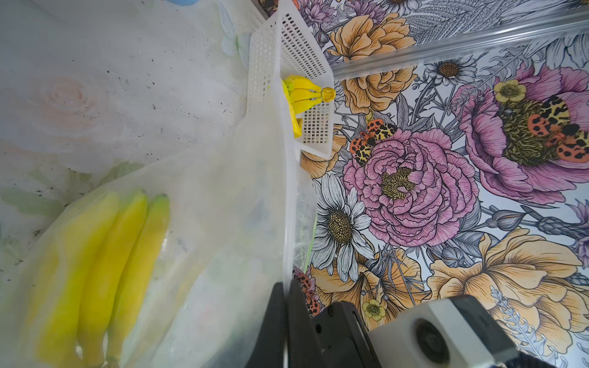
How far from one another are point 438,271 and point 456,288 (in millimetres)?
51

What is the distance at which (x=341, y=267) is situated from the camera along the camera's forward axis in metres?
0.707

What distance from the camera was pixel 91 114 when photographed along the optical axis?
0.761 feet

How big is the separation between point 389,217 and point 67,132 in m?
0.719

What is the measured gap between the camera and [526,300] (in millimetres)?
493

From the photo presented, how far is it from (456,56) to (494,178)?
340mm

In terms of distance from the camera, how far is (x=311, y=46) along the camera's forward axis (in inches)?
21.09

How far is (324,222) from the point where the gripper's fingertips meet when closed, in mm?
675

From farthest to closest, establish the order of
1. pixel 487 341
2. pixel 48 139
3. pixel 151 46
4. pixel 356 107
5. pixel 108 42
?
pixel 356 107 → pixel 151 46 → pixel 108 42 → pixel 48 139 → pixel 487 341

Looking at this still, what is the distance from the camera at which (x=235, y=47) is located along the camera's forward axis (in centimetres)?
42.6

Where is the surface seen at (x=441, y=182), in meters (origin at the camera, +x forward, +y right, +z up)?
(0.592, 0.439, -0.011)

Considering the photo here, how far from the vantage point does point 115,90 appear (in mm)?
251

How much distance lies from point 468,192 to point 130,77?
769 millimetres

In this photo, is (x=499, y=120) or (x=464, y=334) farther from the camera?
(x=499, y=120)

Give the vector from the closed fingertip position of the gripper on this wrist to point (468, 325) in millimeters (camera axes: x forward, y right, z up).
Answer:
(16, 98, -24)

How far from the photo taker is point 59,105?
21.0cm

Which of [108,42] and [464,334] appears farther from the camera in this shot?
[108,42]

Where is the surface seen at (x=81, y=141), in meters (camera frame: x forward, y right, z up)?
(0.225, -0.225, 0.037)

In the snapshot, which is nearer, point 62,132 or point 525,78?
point 62,132

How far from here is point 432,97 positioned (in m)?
0.620

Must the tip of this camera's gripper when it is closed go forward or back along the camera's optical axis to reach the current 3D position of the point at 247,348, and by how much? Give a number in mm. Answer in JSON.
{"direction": "forward", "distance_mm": 176}

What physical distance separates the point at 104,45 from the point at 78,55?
3.1cm

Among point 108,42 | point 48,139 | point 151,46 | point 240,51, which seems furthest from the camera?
point 240,51

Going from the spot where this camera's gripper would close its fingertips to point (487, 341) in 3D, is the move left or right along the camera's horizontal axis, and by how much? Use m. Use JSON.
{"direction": "right", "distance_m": 0.104}

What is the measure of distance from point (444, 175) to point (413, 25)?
15.50 inches

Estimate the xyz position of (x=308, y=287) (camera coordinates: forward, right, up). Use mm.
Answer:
(756, 73, -374)

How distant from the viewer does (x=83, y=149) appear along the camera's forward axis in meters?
0.226
